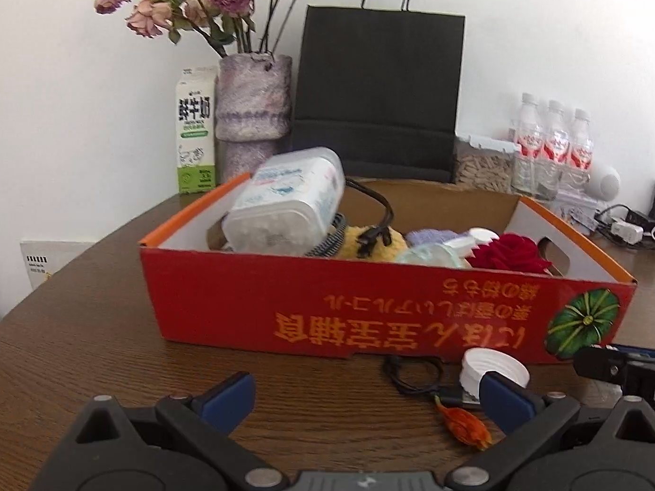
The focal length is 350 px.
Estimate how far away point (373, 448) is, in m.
0.160
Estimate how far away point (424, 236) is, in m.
0.303
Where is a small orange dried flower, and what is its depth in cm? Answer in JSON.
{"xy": [466, 427], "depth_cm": 16.1}
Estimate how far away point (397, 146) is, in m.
0.514
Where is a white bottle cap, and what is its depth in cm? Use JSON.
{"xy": [472, 371], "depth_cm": 18.3}
